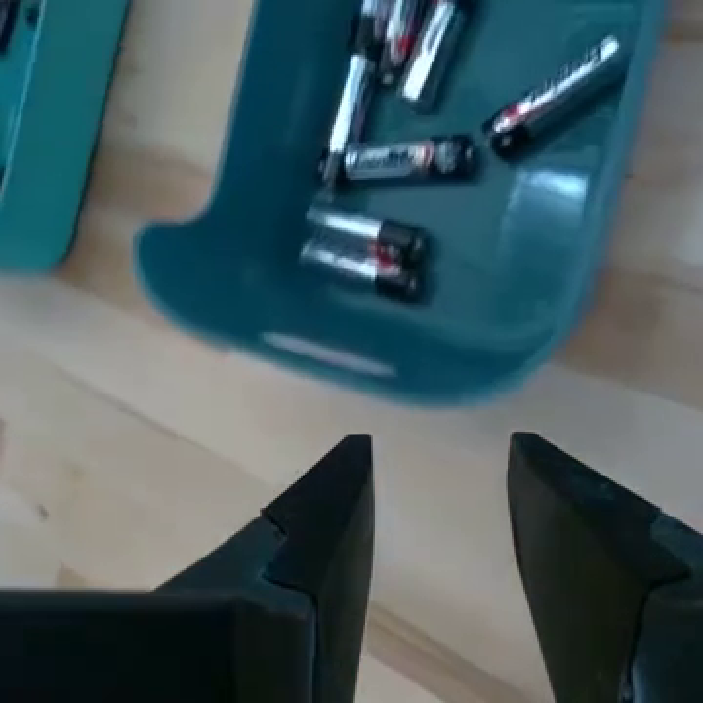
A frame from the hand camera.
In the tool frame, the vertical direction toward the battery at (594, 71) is up.
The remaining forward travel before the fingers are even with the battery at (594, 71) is 5 in.
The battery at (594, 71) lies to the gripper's right.
